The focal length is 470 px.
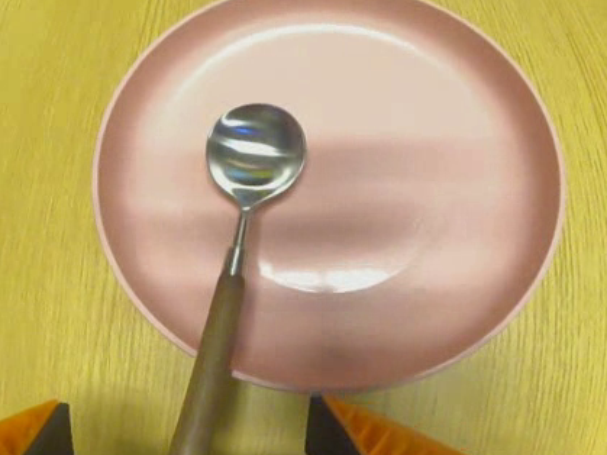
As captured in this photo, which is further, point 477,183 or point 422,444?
point 477,183

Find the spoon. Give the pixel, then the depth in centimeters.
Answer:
(229,265), 17.9 centimeters

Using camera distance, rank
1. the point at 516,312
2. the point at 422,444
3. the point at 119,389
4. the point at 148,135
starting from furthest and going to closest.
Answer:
the point at 148,135 → the point at 119,389 → the point at 516,312 → the point at 422,444

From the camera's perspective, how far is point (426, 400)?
18.3cm

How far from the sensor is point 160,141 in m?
0.22

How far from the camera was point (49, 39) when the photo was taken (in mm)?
259

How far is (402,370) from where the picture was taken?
0.17m

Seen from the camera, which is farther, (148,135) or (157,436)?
(148,135)

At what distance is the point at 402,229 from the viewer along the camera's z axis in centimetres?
20.3

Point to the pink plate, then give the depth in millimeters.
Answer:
(415, 119), 219 millimeters

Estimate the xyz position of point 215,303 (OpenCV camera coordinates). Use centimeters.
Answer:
(-3.1, 3.2, 16.7)

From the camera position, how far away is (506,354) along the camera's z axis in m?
0.19

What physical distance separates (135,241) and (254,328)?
0.07 m

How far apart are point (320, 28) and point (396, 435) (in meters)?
0.22

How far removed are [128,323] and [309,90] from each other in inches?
6.06

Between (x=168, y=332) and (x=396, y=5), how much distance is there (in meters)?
0.21

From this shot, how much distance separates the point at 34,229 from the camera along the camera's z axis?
214 mm

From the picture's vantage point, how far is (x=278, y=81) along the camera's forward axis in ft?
0.75

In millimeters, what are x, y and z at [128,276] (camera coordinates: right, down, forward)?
(-69, 23, 179)
